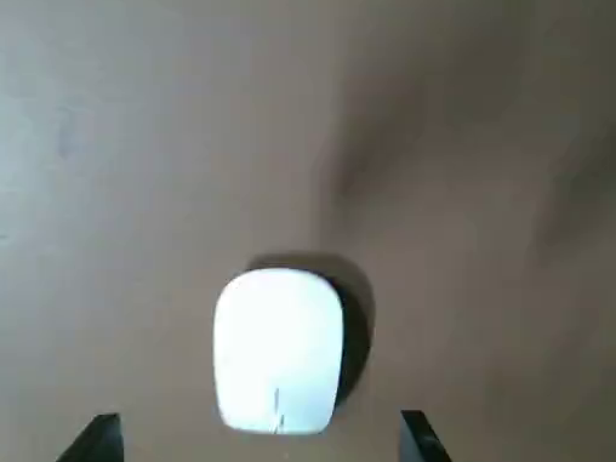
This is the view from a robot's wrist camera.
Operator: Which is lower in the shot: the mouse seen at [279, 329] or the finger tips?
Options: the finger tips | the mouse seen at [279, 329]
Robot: the finger tips
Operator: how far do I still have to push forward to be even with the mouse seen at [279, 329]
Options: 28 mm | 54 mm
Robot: 54 mm
